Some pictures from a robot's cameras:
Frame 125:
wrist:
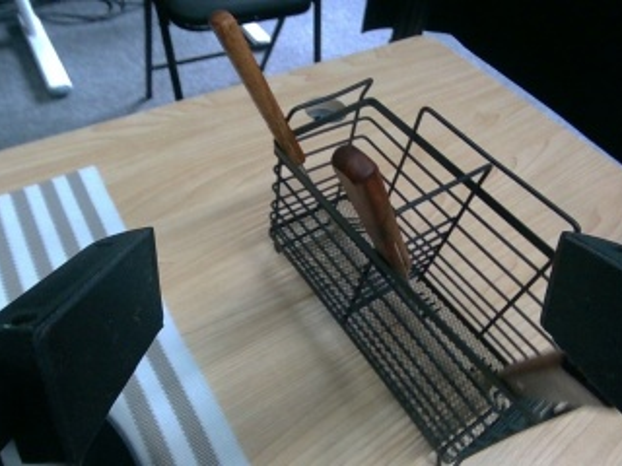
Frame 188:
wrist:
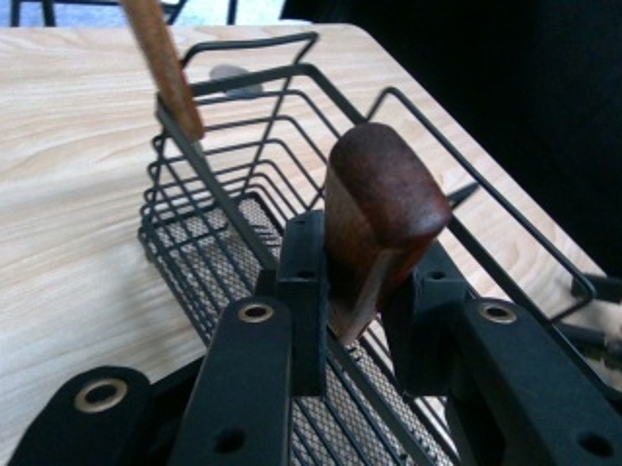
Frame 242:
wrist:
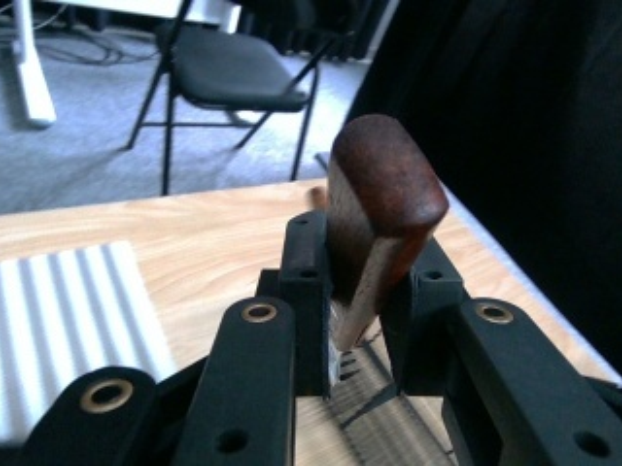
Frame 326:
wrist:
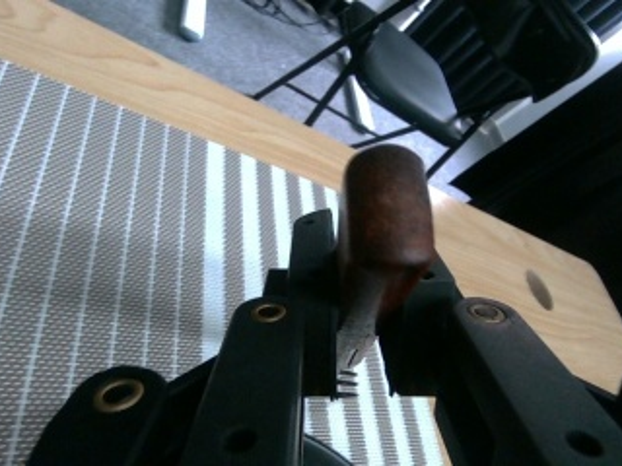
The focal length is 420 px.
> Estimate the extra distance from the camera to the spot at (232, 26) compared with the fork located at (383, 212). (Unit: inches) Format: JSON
{"value_in": 55.8}
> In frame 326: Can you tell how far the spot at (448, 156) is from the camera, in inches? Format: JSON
{"value_in": 46.4}
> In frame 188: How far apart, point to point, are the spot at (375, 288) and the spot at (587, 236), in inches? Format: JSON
{"value_in": 51.1}
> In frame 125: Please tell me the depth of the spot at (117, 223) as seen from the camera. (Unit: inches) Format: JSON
{"value_in": 14.0}
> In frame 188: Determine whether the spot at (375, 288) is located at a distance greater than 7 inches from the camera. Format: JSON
{"value": false}
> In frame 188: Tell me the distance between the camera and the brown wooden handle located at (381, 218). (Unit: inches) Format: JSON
{"value_in": 2.5}
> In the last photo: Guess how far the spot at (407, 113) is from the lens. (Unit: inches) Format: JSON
{"value_in": 39.2}
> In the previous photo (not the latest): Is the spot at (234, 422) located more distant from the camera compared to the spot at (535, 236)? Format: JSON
{"value": false}
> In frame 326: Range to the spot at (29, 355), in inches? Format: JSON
{"value_in": 5.8}
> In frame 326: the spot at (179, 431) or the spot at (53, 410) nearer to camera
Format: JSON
{"value": "spot at (179, 431)"}
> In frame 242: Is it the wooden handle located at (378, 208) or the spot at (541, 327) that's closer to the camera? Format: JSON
{"value": "wooden handle located at (378, 208)"}
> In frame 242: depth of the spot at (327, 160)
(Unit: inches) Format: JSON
{"value_in": 68.9}
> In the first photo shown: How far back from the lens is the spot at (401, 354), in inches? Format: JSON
{"value_in": 12.2}
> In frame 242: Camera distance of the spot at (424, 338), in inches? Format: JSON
{"value_in": 3.1}
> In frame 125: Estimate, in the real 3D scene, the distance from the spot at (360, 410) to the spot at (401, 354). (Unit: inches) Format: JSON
{"value_in": 2.0}
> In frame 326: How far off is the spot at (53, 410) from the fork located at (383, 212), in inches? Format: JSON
{"value_in": 5.6}
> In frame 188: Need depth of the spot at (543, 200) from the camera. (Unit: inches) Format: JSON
{"value_in": 47.6}
